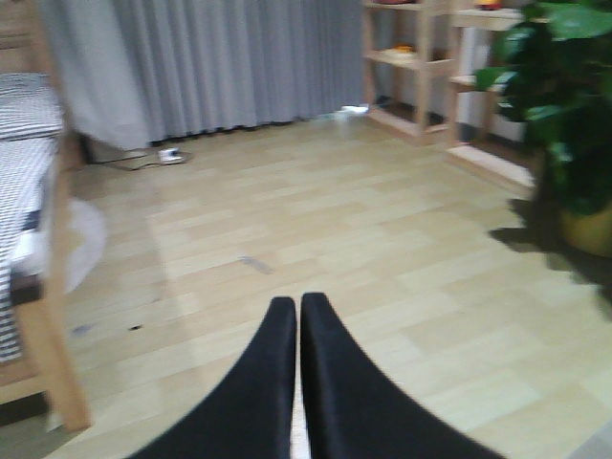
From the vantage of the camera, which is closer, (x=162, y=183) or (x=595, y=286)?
(x=595, y=286)

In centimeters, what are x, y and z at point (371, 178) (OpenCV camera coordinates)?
(33.9, -14.0, 211.8)

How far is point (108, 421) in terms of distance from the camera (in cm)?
122.4

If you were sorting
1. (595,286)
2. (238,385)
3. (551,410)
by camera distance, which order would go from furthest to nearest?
(595,286)
(551,410)
(238,385)

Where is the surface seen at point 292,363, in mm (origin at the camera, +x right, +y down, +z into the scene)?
(-1, 33, 101)

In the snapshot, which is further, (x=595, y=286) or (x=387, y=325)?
(x=595, y=286)

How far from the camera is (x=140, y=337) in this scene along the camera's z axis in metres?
1.254

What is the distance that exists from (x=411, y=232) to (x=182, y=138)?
5.368ft

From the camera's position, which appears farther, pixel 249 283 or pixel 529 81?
pixel 529 81

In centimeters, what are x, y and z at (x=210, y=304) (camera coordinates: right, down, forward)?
(-24.3, 27.3, 136.0)

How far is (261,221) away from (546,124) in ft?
3.391

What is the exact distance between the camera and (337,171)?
7.277ft

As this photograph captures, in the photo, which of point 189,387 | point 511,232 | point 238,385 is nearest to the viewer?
point 238,385

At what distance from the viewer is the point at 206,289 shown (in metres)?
1.430

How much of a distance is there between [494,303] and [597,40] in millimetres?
874

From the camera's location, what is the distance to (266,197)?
2.004 m

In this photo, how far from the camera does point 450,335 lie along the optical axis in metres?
1.473

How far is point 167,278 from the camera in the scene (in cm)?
149.3

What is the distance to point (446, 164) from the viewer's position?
219.9 cm

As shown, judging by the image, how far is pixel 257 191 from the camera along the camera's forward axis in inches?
81.19

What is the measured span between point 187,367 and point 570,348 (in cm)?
108.6

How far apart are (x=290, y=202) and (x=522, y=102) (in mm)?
952

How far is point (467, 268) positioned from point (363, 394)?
1852 millimetres
